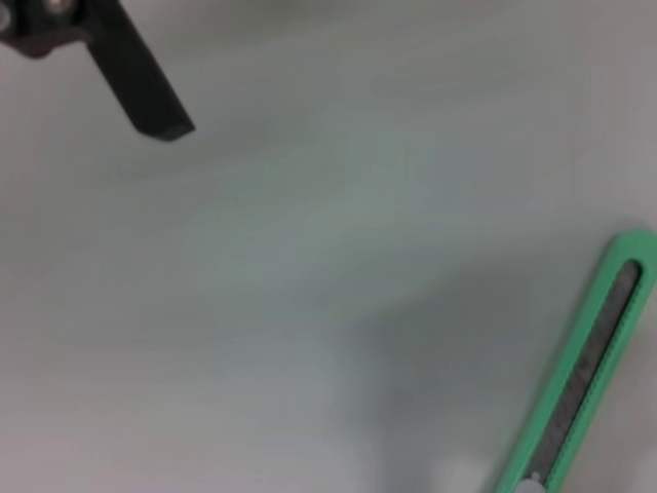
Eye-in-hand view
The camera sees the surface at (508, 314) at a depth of 0.194 m.
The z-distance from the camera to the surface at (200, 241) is 0.206 m.
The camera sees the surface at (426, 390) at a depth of 0.194 m.
